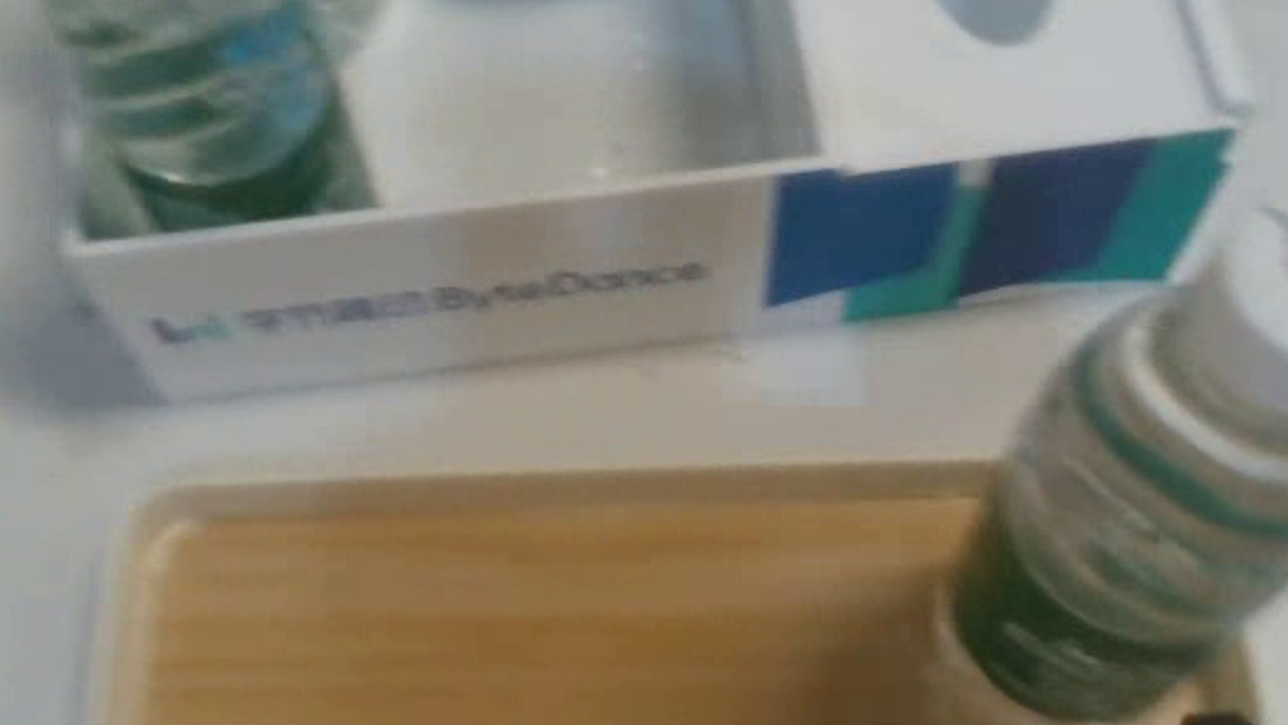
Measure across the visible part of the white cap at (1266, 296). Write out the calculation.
True size ≈ 3.1 cm
Edge pixels: (1266, 209), (1266, 409)
Apparent size = 409 - 209 = 200 px
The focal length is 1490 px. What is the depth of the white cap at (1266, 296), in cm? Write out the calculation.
Depth = focal length * true size / apparent size = 1490 * 3.1 / 200 = 23.1 cm
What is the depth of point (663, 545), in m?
0.41
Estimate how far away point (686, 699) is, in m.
0.40
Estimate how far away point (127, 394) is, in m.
0.45
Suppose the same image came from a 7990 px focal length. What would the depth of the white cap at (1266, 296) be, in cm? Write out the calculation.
Depth = focal length * true size / apparent size = 7990 * 3.1 / 200 = 123.8 cm
